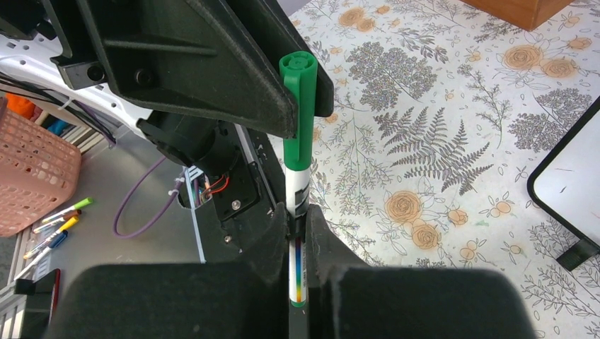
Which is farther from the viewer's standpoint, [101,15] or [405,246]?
[405,246]

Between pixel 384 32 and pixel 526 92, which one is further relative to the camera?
pixel 384 32

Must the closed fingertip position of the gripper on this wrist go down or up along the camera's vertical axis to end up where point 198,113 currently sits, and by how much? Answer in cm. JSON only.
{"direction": "up", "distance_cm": 4.1}

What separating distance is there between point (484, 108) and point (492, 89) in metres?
0.029

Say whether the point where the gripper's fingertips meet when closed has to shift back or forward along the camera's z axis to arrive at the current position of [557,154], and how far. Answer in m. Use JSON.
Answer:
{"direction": "forward", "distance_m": 0.108}

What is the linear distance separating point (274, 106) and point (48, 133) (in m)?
0.771

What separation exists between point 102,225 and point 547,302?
664 mm

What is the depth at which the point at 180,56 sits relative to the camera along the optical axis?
0.112 metres

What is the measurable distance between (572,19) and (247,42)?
461 millimetres

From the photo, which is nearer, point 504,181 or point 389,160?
point 504,181

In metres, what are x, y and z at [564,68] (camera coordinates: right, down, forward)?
(0.297, -0.119, 0.344)

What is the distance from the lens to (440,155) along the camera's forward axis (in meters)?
0.361

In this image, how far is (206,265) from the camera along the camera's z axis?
0.034 metres

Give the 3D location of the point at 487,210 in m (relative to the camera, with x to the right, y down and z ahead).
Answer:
(0.191, 0.039, 0.314)

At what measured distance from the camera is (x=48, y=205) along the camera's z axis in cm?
63.4

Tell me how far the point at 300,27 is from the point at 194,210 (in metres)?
0.389

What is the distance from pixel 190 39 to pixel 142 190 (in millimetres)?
534

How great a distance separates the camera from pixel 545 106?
33.5 centimetres

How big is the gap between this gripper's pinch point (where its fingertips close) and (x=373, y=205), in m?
0.236

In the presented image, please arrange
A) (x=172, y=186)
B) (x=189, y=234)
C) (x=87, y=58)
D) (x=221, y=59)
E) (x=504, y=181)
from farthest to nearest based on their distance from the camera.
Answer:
(x=172, y=186) > (x=189, y=234) > (x=504, y=181) > (x=87, y=58) > (x=221, y=59)

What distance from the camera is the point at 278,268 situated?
0.072 m

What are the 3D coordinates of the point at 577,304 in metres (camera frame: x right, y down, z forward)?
(0.231, 0.111, 0.255)

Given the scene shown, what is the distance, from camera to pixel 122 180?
605mm

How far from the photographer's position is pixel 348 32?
20.53 inches

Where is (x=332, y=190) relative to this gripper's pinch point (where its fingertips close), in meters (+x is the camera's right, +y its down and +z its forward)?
(0.039, 0.004, 0.251)

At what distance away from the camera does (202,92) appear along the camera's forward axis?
0.115 m

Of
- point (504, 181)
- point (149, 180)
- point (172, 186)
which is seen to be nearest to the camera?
point (504, 181)
